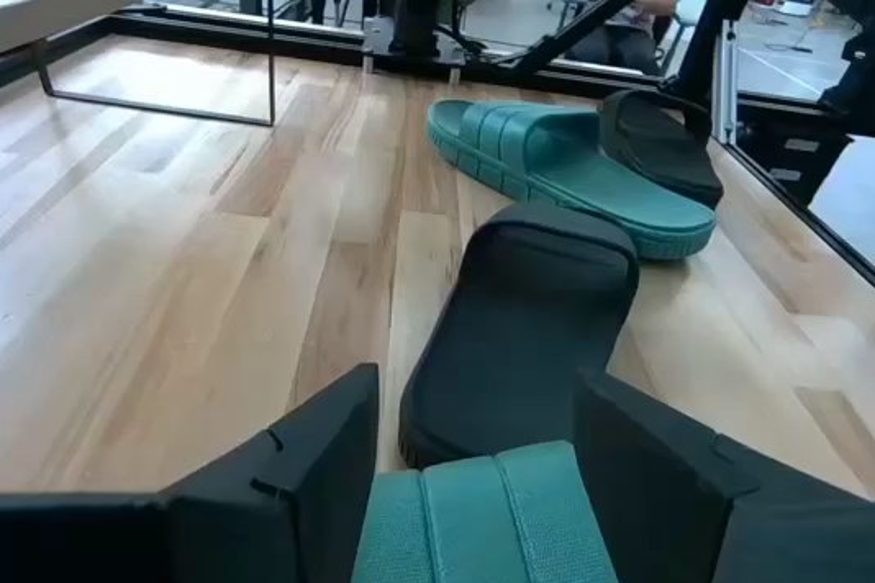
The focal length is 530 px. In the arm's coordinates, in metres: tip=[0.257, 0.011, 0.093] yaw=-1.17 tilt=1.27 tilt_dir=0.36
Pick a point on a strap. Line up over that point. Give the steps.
Strap: at (480, 516)
Spot straight below the gripper: (446, 541)
Error right in the image: about 0.009 m
Error up in the image: about 0.007 m
Image right, in the arm's axes = (cos(yaw), sin(yaw)) = (cos(-1.17), sin(-1.17)) = (0.390, -0.921)
Image up, in the arm's axes = (-sin(yaw), cos(yaw)) = (0.921, 0.390)
Move = error right * image right + error up * image up = 0.009 * (0.390, -0.921) + 0.007 * (0.921, 0.390) = (0.010, -0.006) m
Target = tip + move = (0.257, 0.011) + (0.010, -0.006) = (0.267, 0.005) m
Distance to move = sqrt(0.010^2 + (-0.006)^2) = 0.012 m
Lined up before the move (within 0.02 m)? 0.012 < 0.02, so yes
